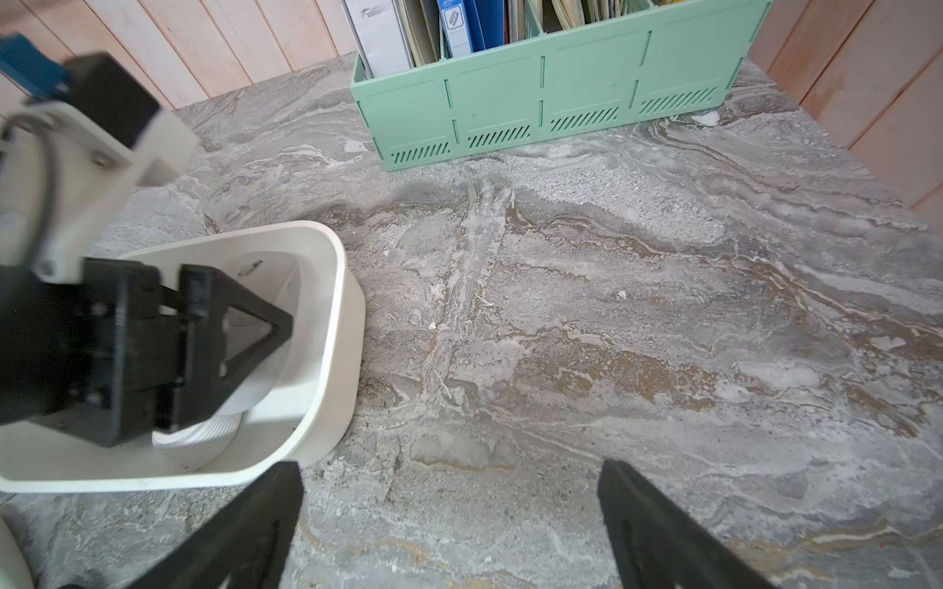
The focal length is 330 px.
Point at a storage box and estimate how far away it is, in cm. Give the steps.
Location: (650, 64)
Edges: (358, 107), (758, 29)
Span in the image = √((758 - 358)² + (107 - 29)²) = 408 px
Real span ≈ 32.8 cm
Depth = focal length · real span / span in the image = 330 · 32.8 / 408 = 26.5 cm
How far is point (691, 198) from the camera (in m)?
0.269
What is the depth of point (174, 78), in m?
0.502
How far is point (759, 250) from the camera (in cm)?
23.8
